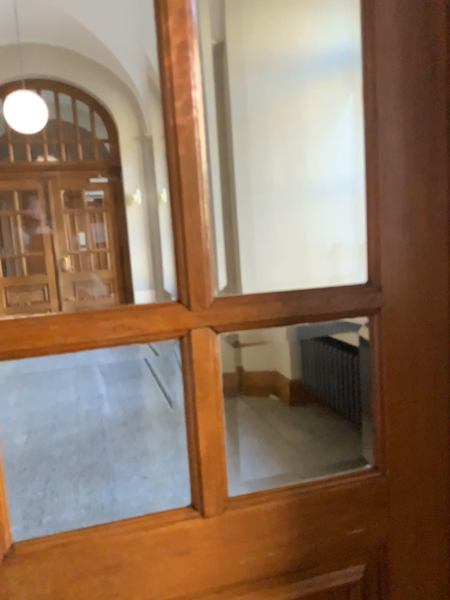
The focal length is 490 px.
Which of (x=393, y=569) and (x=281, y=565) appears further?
(x=393, y=569)

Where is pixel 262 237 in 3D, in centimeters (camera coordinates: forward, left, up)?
(456, -36, 53)

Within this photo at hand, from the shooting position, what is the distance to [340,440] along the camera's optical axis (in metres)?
3.54

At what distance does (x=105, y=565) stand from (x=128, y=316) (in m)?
0.43

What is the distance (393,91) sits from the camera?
90cm

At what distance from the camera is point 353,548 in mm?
991

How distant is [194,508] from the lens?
901mm

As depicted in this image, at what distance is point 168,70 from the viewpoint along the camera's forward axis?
2.62 ft

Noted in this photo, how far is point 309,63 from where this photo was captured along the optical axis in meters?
4.27

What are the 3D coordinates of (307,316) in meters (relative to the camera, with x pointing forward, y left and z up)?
(0.90, -0.15, -0.04)

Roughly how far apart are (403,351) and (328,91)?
3.85m

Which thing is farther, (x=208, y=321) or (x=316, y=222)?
(x=316, y=222)

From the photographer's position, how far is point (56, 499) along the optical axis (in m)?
3.05

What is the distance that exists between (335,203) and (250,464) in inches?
94.8

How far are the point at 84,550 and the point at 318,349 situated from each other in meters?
3.21

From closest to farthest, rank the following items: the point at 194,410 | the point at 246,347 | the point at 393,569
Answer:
the point at 194,410
the point at 393,569
the point at 246,347

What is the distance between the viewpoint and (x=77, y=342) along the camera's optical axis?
0.80 metres

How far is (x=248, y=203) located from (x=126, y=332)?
12.6ft

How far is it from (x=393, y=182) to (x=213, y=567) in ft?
2.57

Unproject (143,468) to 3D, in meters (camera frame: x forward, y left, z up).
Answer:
(3.31, 0.55, -1.19)

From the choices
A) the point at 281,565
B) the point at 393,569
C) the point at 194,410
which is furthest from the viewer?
the point at 393,569

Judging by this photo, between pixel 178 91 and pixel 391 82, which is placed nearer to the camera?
pixel 178 91

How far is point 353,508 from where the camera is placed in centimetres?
97
